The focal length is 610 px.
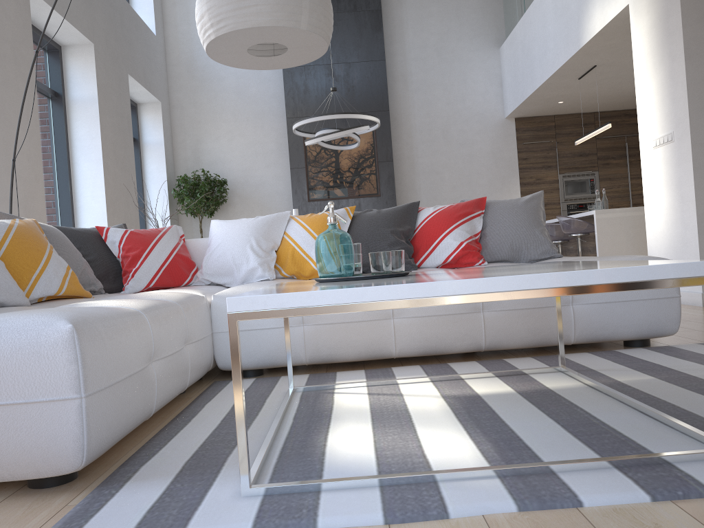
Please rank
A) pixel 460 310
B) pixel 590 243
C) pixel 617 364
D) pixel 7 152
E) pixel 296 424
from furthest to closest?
pixel 590 243, pixel 7 152, pixel 460 310, pixel 617 364, pixel 296 424

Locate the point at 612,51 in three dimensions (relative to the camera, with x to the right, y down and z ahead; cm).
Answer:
(271, -222, 635)

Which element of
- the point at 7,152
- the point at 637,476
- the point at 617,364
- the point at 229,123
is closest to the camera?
the point at 637,476

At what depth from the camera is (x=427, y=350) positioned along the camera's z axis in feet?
9.17

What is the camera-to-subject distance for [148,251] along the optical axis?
11.0 feet

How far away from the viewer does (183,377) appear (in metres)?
2.26

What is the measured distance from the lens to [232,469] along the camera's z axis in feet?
4.96

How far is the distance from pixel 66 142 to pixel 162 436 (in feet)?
17.6

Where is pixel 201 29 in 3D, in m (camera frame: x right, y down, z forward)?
(-0.63, -0.98, 2.55)

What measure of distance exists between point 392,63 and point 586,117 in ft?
9.97

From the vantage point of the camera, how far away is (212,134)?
9141 millimetres

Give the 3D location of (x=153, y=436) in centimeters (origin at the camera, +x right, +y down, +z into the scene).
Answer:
(-62, 54, 190)

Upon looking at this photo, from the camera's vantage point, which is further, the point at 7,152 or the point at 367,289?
the point at 7,152

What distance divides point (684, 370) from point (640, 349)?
1.70 ft

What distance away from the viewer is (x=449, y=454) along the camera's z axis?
1.49 metres

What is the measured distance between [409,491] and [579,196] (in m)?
8.70

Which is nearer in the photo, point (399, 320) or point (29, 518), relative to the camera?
point (29, 518)

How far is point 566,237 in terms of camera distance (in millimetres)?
6909

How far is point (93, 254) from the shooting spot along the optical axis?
3.33 metres

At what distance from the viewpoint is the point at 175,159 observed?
9138mm

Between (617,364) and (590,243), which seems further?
(590,243)

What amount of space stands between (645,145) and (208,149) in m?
6.19

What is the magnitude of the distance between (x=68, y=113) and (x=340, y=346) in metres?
5.04
